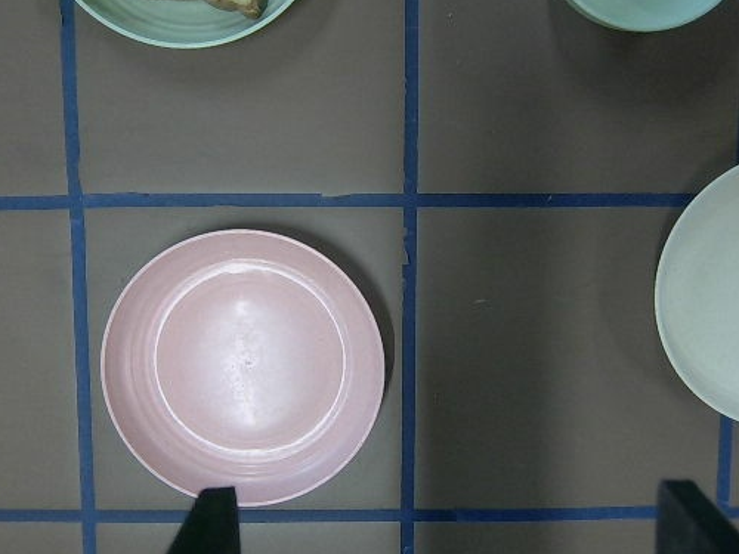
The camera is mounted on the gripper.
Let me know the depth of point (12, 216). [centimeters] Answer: The depth is 51.4 centimeters.
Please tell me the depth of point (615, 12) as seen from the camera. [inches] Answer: It's 18.0 inches away.
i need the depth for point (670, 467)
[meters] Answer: Roughly 0.530 meters from the viewpoint.
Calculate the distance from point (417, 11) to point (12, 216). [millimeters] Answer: They're about 329 millimeters apart.
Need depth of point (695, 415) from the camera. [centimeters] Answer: About 52.3 centimeters.
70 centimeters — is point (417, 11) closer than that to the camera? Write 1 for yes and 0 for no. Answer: 1
